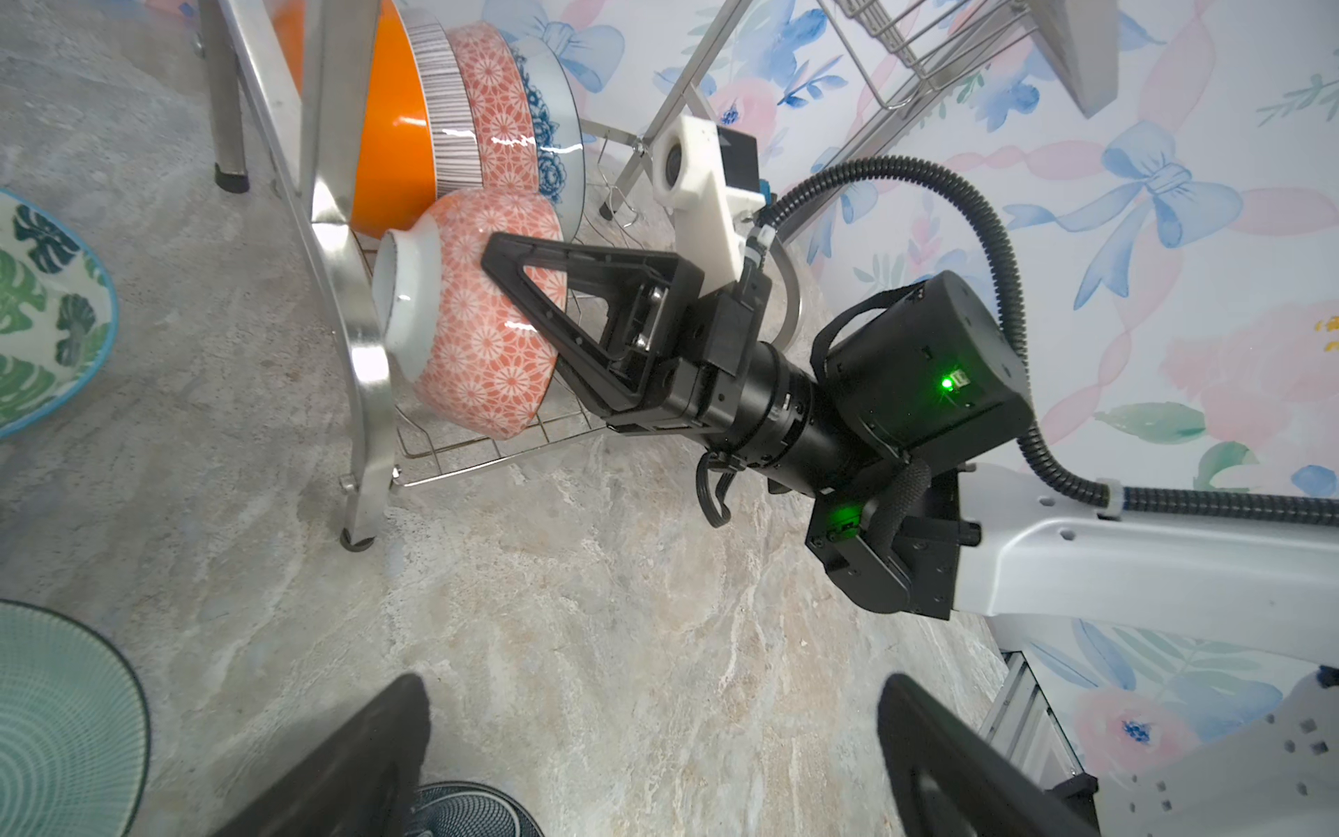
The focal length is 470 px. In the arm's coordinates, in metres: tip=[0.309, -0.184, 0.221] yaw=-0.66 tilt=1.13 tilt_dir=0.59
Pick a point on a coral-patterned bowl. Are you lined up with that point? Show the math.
Coral-patterned bowl: pixel (472, 325)
Where the gripper would land if it went straight down: (427, 731)
Offset right in the picture ≈ -0.042 m, ignoring height (the point only appears right of the landing spot because of the viewpoint)
Offset up in the picture ≈ 0.128 m
Picture right, in the arm's axes = (cos(yaw), sin(yaw)) = (cos(-0.66), sin(-0.66)) = (0.790, -0.613)
Picture up, in the arm's axes = (-sin(yaw), cos(yaw)) = (0.613, 0.790)
Move = offset right * picture right + offset up * picture up = -0.042 * (0.790, -0.613) + 0.128 * (0.613, 0.790) = (0.045, 0.127) m
Target = tip + move = (0.309, -0.184) + (0.045, 0.127) = (0.354, -0.057) m
Length of the move = sqrt(0.045^2 + 0.127^2) = 0.135 m
Lined up (within 0.02 m)? 0.135 >= 0.02, so no
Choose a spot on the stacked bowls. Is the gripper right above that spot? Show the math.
Stacked bowls: pixel (501, 108)
Where the gripper would land if it went straight down: (427, 731)
Offset right in the picture ≈ -0.057 m, ignoring height (the point only appears right of the landing spot because of the viewpoint)
Offset up in the picture ≈ 0.262 m
Picture right, in the arm's axes = (cos(yaw), sin(yaw)) = (cos(-0.66), sin(-0.66)) = (0.790, -0.613)
Picture up, in the arm's axes = (-sin(yaw), cos(yaw)) = (0.613, 0.790)
Move = offset right * picture right + offset up * picture up = -0.057 * (0.790, -0.613) + 0.262 * (0.613, 0.790) = (0.116, 0.242) m
Target = tip + move = (0.309, -0.184) + (0.116, 0.242) = (0.425, 0.058) m
Length of the move = sqrt(0.116^2 + 0.242^2) = 0.268 m
Lined up (within 0.02 m)? 0.268 >= 0.02, so no
